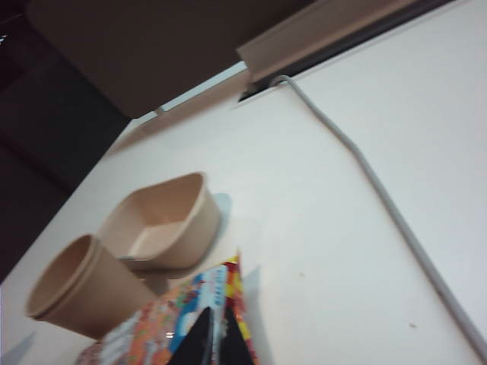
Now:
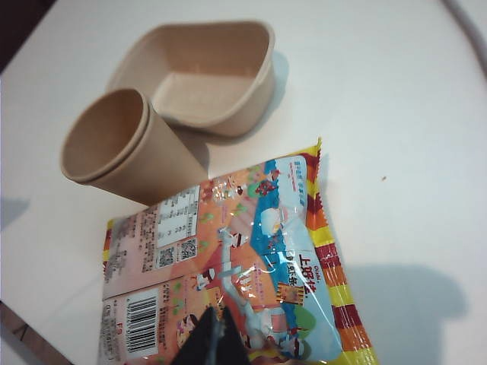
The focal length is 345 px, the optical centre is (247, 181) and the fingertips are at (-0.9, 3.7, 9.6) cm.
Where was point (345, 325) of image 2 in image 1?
out of view
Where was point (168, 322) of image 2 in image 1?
out of view
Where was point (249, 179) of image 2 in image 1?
[179, 293]
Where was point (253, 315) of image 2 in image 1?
out of view
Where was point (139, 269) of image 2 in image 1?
out of view
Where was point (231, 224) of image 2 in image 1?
[157, 335]
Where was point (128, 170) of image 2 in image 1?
[75, 303]
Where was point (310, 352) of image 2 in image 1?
out of view
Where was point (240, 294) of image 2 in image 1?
out of view
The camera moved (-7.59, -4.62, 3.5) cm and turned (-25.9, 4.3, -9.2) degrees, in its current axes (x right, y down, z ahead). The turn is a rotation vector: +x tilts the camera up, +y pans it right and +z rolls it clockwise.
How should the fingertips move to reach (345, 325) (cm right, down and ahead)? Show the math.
Same point in image 1: out of view, so can't triangulate
Depth ≈ 17.8 cm
Right of the camera = (x − centre x) × depth / focal length = (345 − 247) × 17.8 / 345 = 5.1 cm
Down from the camera = (y − centre y) × depth / focal length = (325 − 181) × 17.8 / 345 = 7.4 cm
From the fingertips = (right, down, depth) − fingertips = (5.1, 7.4, 17.8) − (-0.9, 3.7, 9.6) = (6.0, 3.7, 8.2) cm
Between the fingers? no
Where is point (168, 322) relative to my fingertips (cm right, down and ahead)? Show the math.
Same point in image 1: out of view, so can't triangulate
Depth ≈ 19.8 cm
Right of the camera = (x − centre x) × depth / focal length = (168 − 247) × 19.8 / 345 = -4.5 cm
Down from the camera = (y − centre y) × depth / focal length = (322 − 181) × 19.8 / 345 = 8.1 cm
From the fingertips = (right, down, depth) − fingertips = (-4.5, 8.1, 19.8) − (-0.9, 3.7, 9.6) = (-3.6, 4.4, 10.2) cm
Between the fingers? no
